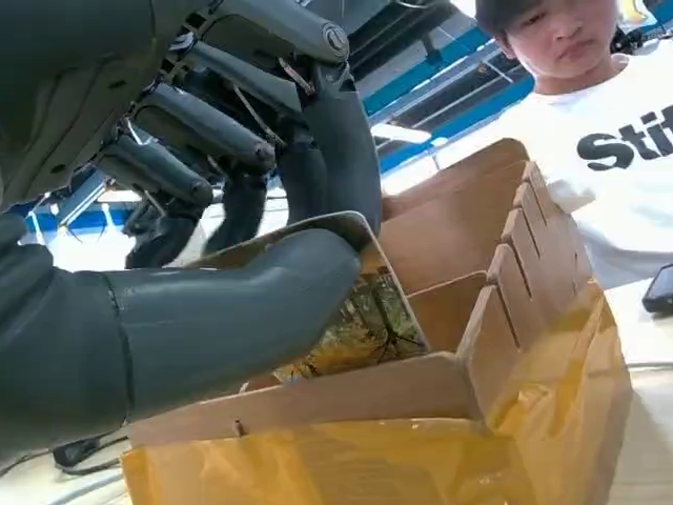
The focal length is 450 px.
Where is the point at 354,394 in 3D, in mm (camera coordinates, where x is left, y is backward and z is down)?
(-5, -131, 41)

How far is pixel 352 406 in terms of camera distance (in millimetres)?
132

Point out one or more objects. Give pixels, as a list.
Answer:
- picture-printed card (358, 317)

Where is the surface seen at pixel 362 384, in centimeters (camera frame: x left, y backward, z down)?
(-0.7, -12.8, 3.8)

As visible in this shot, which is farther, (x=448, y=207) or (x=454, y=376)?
(x=448, y=207)

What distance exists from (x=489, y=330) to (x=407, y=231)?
0.488 feet

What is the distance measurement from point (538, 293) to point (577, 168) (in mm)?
599

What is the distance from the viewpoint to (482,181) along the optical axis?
0.245m

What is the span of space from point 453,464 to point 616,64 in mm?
812

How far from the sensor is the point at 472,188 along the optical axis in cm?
24.8

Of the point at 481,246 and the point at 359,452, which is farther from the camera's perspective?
the point at 481,246

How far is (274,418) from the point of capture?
152 mm

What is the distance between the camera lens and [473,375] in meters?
0.112

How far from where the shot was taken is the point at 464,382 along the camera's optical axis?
0.111 meters

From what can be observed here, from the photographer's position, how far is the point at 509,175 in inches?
9.32

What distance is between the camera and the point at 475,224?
0.248 metres

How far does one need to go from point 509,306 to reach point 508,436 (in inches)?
1.65
